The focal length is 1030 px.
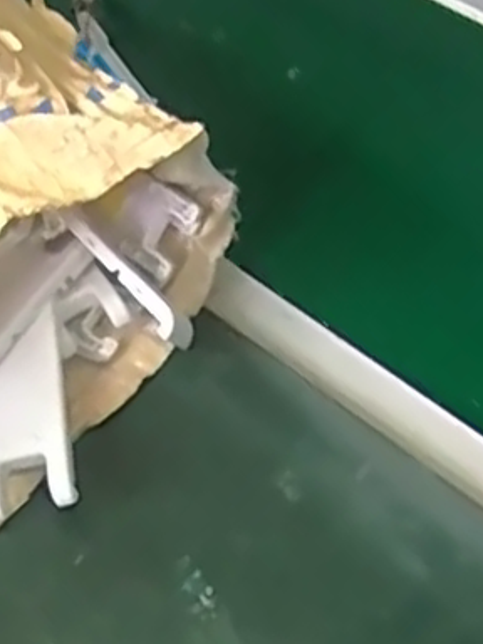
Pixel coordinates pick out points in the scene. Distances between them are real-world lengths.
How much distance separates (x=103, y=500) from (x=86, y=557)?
27 millimetres

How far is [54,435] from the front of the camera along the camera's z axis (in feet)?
1.42

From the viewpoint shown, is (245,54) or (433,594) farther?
(245,54)

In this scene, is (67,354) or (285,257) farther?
(285,257)

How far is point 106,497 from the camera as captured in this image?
1.456ft

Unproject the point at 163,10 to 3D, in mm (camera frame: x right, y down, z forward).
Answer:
(-54, -215, 702)

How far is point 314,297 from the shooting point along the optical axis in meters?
0.67

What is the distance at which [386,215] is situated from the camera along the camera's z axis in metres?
0.65

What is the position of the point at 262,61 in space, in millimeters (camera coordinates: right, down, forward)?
(14, -174, 679)

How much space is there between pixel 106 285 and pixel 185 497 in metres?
0.11

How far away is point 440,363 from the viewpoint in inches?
26.62

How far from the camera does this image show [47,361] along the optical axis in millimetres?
450

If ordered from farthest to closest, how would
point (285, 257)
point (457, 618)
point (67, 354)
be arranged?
point (285, 257) → point (67, 354) → point (457, 618)

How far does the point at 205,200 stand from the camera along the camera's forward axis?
488 mm

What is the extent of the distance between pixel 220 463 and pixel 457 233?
27.6cm

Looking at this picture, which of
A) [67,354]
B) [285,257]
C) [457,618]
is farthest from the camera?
[285,257]

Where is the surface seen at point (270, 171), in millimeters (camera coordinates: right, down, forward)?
(19, -99, 670)

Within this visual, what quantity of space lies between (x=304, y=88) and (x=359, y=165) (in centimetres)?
6.6

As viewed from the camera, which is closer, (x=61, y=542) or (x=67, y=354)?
(x=61, y=542)

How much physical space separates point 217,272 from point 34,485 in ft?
0.46

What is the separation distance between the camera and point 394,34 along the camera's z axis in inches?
24.96

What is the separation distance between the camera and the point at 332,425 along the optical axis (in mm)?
469

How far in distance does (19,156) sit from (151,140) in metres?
0.06
